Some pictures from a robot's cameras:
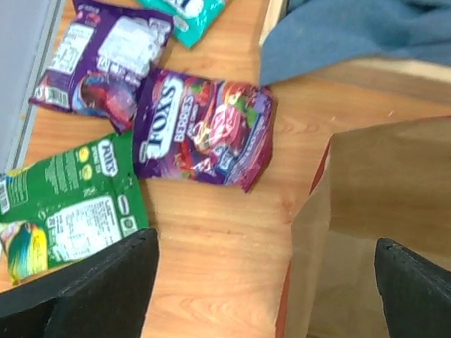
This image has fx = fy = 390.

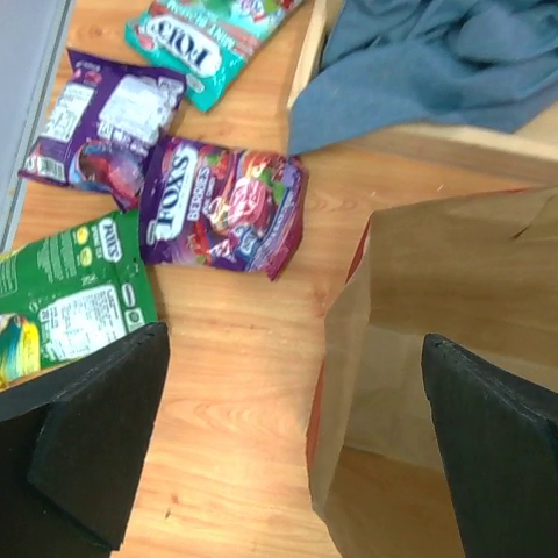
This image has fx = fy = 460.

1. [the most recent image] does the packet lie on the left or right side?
Left
